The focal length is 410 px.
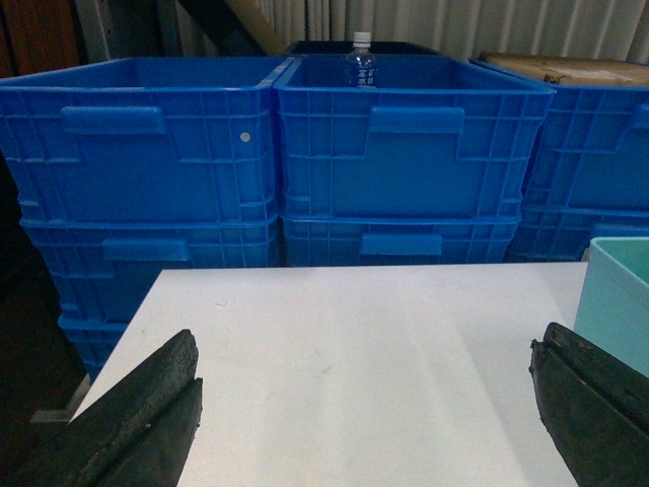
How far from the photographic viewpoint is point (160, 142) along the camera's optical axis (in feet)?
1.46

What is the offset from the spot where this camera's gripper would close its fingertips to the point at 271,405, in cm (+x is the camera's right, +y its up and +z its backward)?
(-6.0, -10.4, -24.0)

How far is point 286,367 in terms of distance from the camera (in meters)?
0.38

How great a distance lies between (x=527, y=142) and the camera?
48.4 cm

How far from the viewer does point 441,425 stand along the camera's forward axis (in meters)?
0.32

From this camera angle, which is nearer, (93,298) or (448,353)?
(448,353)

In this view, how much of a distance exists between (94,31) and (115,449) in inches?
40.59

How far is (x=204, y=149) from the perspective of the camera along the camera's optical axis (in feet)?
1.48

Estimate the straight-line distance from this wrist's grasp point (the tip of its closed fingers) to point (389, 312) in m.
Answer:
0.35

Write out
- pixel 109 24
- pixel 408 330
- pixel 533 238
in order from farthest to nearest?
pixel 109 24 → pixel 533 238 → pixel 408 330

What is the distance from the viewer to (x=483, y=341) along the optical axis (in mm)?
409

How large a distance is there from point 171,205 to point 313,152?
0.589ft

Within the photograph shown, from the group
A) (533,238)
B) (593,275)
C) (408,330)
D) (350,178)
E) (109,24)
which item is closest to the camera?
(593,275)

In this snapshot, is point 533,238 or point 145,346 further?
point 533,238

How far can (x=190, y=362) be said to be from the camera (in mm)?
96

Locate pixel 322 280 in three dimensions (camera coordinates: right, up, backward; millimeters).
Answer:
(-13, -33, -499)

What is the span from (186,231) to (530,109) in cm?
42.8

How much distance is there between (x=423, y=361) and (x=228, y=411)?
18.0 cm

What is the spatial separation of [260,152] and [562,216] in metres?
0.41

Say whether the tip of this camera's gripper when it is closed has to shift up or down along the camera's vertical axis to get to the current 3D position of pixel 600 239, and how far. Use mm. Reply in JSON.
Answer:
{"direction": "up", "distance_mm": 35}

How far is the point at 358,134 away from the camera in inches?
18.48

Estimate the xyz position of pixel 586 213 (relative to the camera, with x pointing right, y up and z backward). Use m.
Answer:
(0.345, 0.055, -0.555)

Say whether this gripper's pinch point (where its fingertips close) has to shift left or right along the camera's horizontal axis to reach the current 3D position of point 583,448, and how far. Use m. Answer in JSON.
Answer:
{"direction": "right", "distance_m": 0.044}

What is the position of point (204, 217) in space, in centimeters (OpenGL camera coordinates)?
(-15.6, 4.3, -49.6)

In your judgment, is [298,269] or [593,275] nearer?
[593,275]

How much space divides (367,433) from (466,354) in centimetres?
13.4

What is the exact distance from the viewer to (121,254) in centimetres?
50.6
